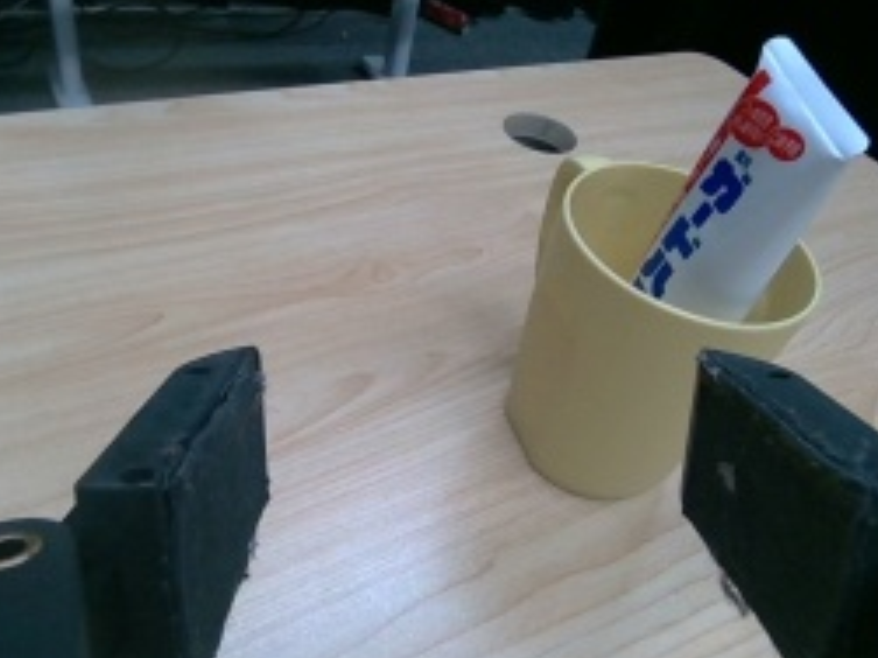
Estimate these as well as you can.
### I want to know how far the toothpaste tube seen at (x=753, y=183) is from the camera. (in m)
Roughly 0.206 m.

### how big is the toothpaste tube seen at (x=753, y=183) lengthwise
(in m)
Roughly 0.067 m.

